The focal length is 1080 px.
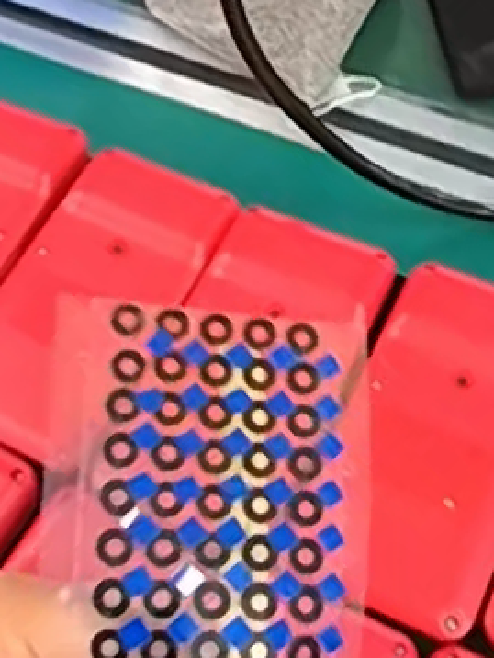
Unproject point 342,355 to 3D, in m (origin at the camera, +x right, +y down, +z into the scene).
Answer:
(0.022, 0.006, 0.248)

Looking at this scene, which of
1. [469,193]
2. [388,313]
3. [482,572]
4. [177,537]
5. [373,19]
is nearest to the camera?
[177,537]

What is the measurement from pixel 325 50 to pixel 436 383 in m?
0.193

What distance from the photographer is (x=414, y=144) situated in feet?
1.552

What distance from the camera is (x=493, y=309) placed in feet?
1.206

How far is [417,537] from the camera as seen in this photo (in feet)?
1.091

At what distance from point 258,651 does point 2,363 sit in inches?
7.49

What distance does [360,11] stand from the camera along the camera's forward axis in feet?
1.623

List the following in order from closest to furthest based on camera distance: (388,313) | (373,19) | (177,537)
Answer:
(177,537)
(388,313)
(373,19)

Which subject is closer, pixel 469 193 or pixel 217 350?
pixel 217 350

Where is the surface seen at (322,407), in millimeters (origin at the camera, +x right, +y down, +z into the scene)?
(17, 17, 242)

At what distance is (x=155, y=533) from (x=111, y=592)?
0.048ft

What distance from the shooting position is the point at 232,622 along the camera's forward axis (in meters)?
0.218

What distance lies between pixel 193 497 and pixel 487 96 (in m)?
0.314

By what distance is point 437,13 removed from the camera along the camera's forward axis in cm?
50.9

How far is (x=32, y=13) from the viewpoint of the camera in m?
0.541

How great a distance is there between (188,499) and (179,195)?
19.6 cm

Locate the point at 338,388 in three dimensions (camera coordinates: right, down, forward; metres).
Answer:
(0.021, 0.013, 0.244)

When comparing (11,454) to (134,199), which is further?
(134,199)

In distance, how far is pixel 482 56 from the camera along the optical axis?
48.3 cm

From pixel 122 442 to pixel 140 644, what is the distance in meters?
0.041

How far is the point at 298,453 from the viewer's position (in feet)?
0.774

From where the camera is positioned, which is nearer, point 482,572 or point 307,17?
point 482,572
